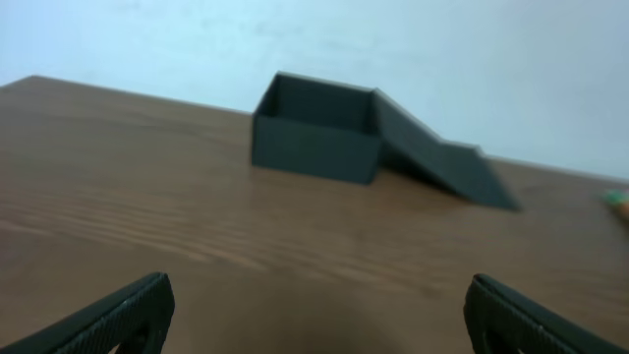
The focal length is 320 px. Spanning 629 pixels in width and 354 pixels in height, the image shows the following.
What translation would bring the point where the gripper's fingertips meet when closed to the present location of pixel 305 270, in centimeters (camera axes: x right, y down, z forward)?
(-1.1, 6.3, 23.7)

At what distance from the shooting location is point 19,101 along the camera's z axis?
20.14 inches

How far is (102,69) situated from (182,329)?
573 millimetres

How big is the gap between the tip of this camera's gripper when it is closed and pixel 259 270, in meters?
0.243

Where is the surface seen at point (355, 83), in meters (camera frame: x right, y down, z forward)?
(0.073, -0.179, 0.607)

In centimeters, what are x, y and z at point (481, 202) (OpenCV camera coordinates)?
(25.5, 3.8, 49.3)

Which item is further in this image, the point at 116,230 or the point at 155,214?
the point at 155,214

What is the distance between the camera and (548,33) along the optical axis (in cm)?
54.7

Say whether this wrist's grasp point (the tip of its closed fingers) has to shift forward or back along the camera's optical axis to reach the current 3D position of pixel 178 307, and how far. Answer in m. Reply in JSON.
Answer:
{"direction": "forward", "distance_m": 0.182}

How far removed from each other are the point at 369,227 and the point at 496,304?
0.327m

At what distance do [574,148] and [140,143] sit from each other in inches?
32.07

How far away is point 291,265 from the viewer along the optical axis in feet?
1.101

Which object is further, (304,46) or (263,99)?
(304,46)

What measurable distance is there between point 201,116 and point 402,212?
384mm

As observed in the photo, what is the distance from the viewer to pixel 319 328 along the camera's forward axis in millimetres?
283

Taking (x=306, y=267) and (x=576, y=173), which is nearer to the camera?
(x=306, y=267)

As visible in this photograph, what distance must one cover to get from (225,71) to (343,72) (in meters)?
0.223

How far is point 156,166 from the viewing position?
0.432m

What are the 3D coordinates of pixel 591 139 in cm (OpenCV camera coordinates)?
(55.5, -7.8, 63.9)

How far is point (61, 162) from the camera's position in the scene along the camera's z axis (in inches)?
16.00

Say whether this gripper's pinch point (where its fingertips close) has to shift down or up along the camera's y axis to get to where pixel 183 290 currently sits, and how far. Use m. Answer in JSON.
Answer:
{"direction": "down", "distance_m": 0.070}

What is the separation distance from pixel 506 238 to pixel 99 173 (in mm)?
543

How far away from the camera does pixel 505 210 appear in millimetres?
487

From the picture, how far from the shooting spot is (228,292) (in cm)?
29.7

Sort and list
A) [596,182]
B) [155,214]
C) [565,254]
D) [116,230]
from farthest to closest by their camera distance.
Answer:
[596,182], [565,254], [155,214], [116,230]

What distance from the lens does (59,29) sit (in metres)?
0.578

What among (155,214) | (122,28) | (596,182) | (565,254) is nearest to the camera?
(155,214)
